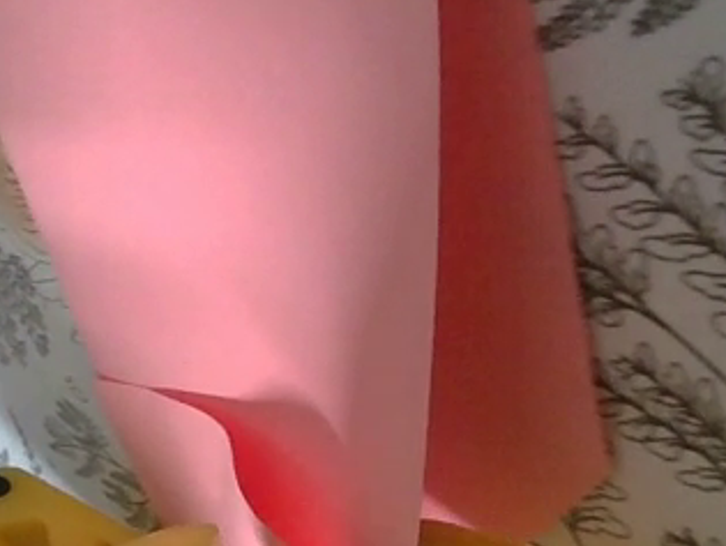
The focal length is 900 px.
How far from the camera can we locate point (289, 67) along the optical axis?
8.1cm

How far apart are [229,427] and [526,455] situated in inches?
1.64

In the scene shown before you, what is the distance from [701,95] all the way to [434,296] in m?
0.03

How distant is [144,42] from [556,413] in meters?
0.06

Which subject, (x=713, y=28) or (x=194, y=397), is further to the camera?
(x=194, y=397)

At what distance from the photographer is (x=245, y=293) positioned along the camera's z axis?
0.336ft

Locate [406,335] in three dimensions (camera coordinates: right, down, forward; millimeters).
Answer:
(4, 6, 85)

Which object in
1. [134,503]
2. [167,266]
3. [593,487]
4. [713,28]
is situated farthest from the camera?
[134,503]

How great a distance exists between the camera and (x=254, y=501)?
0.12 m

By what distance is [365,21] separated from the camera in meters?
0.07

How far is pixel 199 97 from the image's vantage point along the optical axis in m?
0.09

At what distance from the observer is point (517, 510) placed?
0.09 meters

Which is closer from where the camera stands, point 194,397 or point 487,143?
point 487,143

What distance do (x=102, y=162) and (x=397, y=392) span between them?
49mm

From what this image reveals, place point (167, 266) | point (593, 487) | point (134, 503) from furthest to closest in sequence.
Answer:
1. point (134, 503)
2. point (167, 266)
3. point (593, 487)

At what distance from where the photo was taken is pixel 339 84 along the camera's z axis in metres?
0.08

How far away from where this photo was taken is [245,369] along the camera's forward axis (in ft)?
0.36

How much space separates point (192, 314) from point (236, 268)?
14 millimetres

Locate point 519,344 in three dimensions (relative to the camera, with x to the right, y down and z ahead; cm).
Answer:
(1.4, 0.6, 8.3)

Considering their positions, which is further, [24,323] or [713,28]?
[24,323]

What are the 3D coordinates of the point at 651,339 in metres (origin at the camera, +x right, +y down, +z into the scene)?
(0.023, 0.005, 0.075)

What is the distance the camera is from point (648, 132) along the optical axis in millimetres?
68
